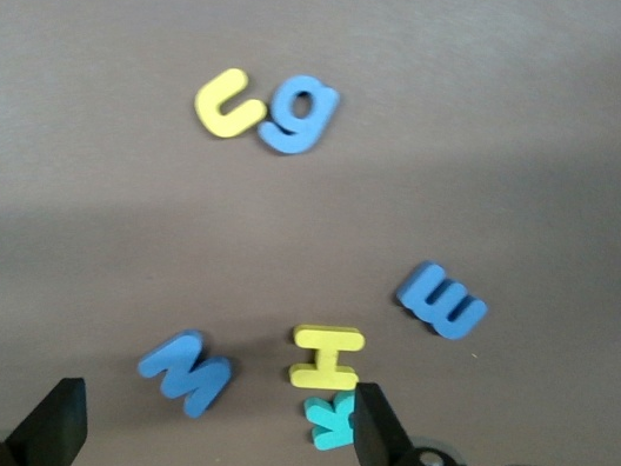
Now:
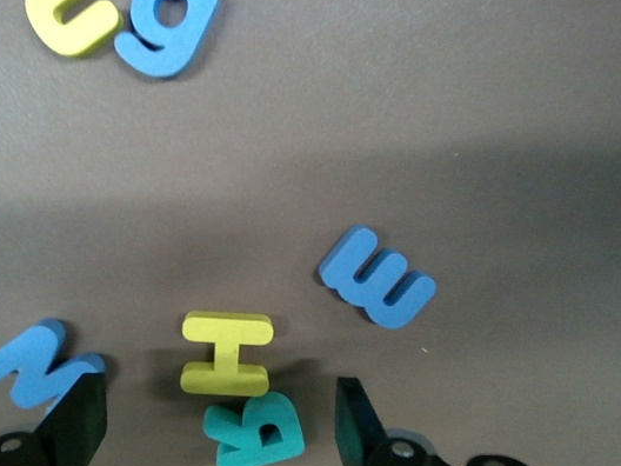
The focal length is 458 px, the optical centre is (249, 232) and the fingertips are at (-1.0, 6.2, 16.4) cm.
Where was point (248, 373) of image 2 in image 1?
[343, 372]
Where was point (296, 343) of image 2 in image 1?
[378, 349]
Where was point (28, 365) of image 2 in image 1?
[176, 365]
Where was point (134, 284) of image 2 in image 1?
[260, 303]
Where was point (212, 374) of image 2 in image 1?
[315, 373]
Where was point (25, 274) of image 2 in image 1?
[177, 296]
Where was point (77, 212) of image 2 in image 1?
[219, 248]
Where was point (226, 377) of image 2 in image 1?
[326, 375]
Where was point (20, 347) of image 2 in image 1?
[171, 351]
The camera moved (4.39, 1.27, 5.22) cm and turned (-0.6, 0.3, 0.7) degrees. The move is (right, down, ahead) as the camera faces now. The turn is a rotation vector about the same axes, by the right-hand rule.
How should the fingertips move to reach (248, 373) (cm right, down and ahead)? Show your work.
In image 1: (343, 372)
Lens distortion: small
Corrected for the turn = (343, 372) rotated by (0.6, -0.3, -0.7) degrees = (342, 365)
Parallax in x = 342 - 248 = 94 px
Pixels from centre = 342 - 249 = 93 px
Depth = (focal length * move right - pixels from centre * move ahead) / parallax = (458 * 4.39 - 93 * 5.22) / 94 = (2010.62 - 485.46) / 94 = 1525.16 / 94 = 16.2 cm
Right of the camera = (x - centre x) * depth / focal length = (248 - 249) * 16.2 / 458 = 0.0 cm
Down from the camera = (y - centre y) * depth / focal length = (373 - 232) * 16.2 / 458 = 5.0 cm
From the fingertips = (right, down, depth) - fingertips = (0.0, 5.0, 16.2) - (-1.0, 6.2, 16.4) = (1.0, -1.2, -0.2) cm
Between the fingers? maybe
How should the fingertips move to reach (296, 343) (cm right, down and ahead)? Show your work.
In image 1: (378, 349)
Lens distortion: small
Corrected for the turn = (378, 349) rotated by (0.6, -0.3, -0.7) degrees = (376, 342)
Parallax in x = 376 - 296 = 80 px
Pixels from centre = 376 - 249 = 127 px
Depth = (focal length * move right - pixels from centre * move ahead) / parallax = (458 * 4.39 - 127 * 5.22) / 80 = (2010.62 - 662.94) / 80 = 1347.68 / 80 = 16.8 cm
Right of the camera = (x - centre x) * depth / focal length = (296 - 249) * 16.8 / 458 = 1.7 cm
Down from the camera = (y - centre y) * depth / focal length = (343 - 232) * 16.8 / 458 = 4.1 cm
From the fingertips = (right, down, depth) - fingertips = (1.7, 4.1, 16.8) - (-1.0, 6.2, 16.4) = (2.7, -2.1, 0.4) cm
Between the fingers? no
